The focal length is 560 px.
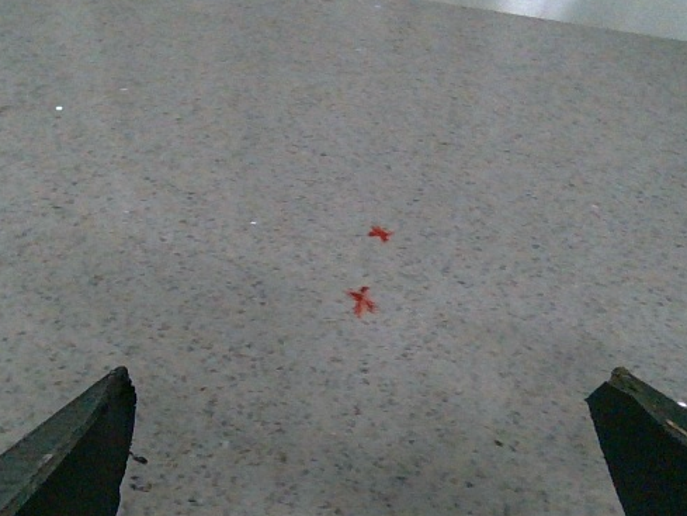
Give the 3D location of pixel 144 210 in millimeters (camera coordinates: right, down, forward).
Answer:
(-109, -26, 301)

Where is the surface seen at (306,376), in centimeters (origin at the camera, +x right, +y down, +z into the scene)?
(-1.6, 5.1, 23.9)

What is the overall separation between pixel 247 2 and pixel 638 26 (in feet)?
1.102

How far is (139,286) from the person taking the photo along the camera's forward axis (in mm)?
266

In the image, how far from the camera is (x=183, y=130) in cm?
35.5

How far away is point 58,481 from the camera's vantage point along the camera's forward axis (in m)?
0.071

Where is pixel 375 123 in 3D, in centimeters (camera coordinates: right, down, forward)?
(2.1, -8.9, 37.5)

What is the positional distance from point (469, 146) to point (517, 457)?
20.7 cm

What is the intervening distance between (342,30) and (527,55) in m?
0.150

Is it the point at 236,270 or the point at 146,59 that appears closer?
the point at 236,270

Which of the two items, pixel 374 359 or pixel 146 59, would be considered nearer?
pixel 374 359

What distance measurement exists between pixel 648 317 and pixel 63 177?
320mm

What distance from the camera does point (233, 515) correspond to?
0.198 meters

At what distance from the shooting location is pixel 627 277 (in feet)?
0.965

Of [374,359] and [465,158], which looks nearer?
[374,359]

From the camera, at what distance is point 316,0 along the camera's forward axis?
0.501m

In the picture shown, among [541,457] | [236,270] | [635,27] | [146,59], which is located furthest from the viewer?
[635,27]

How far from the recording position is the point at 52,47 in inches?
16.42

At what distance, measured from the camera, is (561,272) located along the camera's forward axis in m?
0.293

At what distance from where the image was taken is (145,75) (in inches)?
15.66

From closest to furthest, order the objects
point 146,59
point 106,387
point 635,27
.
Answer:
point 106,387
point 146,59
point 635,27

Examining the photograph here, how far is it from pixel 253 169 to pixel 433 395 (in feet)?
0.563

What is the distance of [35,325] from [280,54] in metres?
0.279
